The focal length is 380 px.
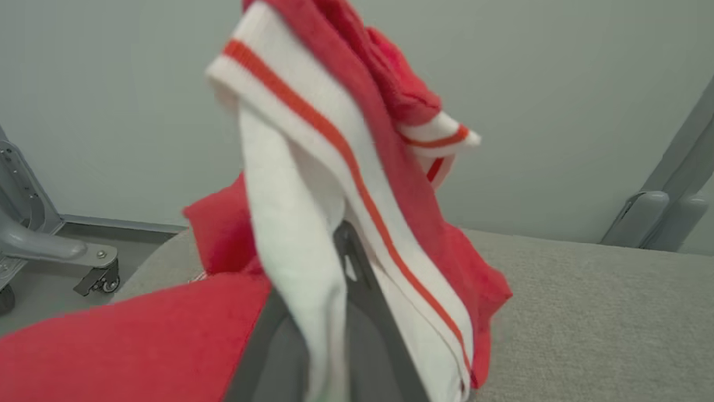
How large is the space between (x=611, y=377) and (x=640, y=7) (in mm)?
378

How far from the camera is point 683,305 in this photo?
23.9 centimetres

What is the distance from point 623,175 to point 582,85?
0.149m

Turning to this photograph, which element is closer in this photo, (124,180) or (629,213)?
(629,213)

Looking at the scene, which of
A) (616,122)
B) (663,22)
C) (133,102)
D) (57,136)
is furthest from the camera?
(57,136)

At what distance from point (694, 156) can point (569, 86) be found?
19.4cm

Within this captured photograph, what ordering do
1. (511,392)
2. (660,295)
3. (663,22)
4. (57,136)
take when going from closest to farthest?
(511,392) → (660,295) → (663,22) → (57,136)

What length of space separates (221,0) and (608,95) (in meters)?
0.455

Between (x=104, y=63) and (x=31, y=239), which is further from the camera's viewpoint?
(x=31, y=239)

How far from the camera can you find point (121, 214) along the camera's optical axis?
2.204 feet

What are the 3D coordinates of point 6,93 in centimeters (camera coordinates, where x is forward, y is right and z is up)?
(52.5, -54.8, 17.0)

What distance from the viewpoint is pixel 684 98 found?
45.1cm

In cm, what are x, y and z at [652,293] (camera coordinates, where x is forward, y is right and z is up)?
(24.6, 18.1, -5.7)

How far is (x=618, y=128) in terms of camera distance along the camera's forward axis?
48.2cm

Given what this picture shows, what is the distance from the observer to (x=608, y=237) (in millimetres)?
583

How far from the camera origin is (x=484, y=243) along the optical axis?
0.281 m

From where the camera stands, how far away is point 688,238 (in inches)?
22.83

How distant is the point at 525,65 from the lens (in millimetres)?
446

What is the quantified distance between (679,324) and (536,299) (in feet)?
0.257

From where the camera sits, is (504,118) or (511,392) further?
(504,118)

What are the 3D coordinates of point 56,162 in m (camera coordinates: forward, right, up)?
(0.606, -0.529, 0.070)

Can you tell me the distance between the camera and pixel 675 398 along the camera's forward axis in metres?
0.189

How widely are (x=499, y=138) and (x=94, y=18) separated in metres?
0.540
